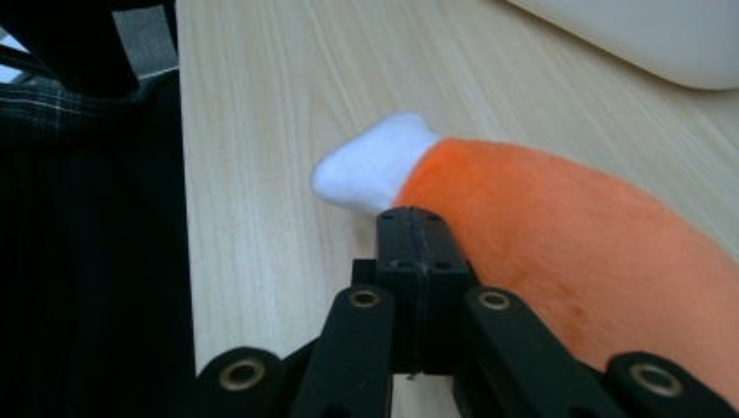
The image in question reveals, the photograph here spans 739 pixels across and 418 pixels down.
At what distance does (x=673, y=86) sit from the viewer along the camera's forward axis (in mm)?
171

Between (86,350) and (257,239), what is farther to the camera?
(86,350)

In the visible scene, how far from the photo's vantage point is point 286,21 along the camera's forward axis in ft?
0.72

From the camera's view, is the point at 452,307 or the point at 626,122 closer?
the point at 452,307

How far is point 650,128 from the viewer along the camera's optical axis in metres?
0.16

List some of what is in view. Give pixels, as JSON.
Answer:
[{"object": "orange plush toy", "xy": [556, 234]}]

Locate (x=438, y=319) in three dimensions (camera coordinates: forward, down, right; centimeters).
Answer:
(7.7, 2.3, 1.4)

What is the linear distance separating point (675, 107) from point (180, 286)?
0.893ft

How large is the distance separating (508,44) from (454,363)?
173 mm

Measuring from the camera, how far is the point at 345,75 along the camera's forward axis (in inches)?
7.70

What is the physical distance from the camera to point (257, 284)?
0.493 feet

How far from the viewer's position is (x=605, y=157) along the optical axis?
0.16 m

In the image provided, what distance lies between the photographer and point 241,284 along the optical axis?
0.495ft

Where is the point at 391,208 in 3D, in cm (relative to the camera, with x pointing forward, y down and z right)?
(12.2, 0.0, 0.7)

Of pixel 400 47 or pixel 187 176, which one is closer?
pixel 187 176

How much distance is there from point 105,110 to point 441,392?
0.30 metres

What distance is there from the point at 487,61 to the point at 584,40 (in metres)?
0.05

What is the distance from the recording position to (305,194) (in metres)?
0.17
